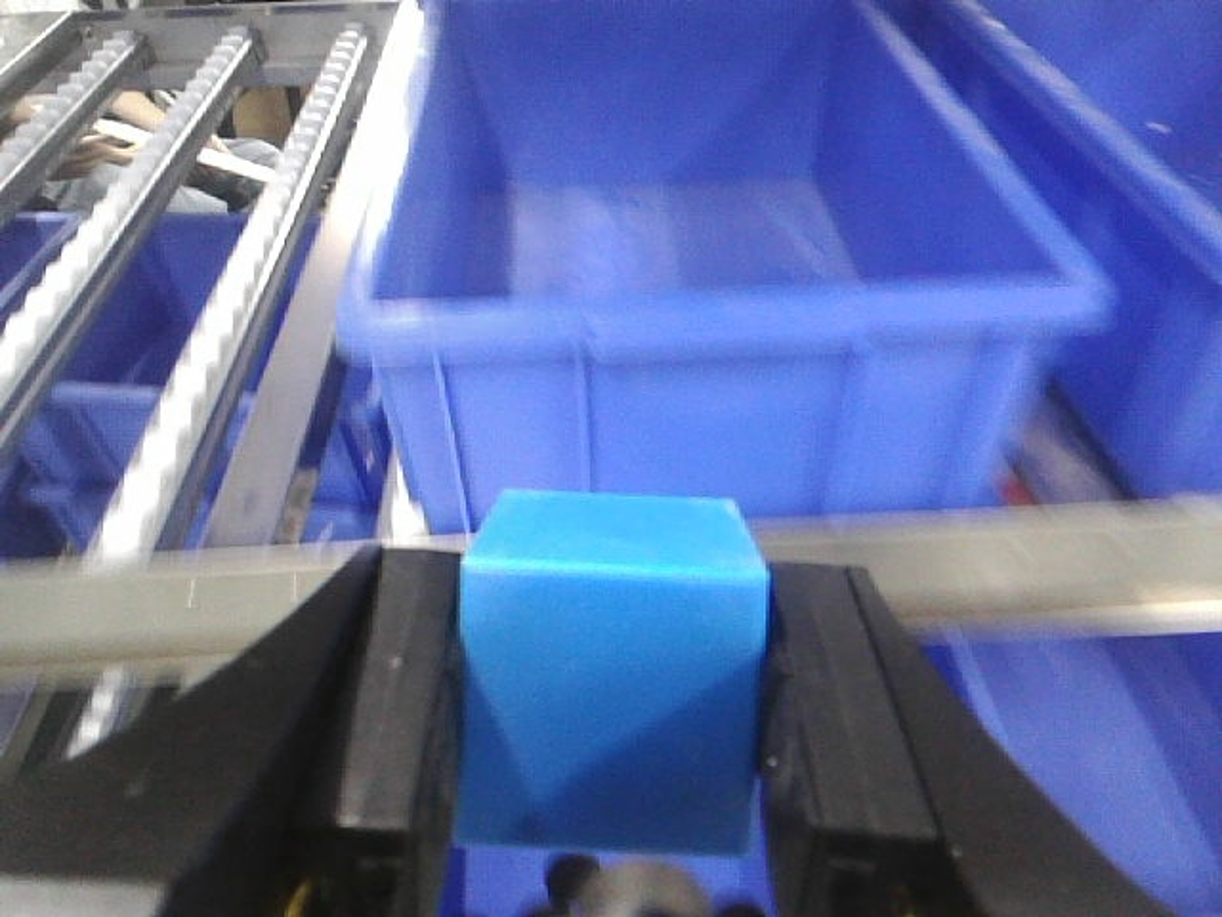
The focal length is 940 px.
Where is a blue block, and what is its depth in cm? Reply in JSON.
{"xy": [613, 619], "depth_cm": 10.0}
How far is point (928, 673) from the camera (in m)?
0.093
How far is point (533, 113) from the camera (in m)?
0.793
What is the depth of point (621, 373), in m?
0.446
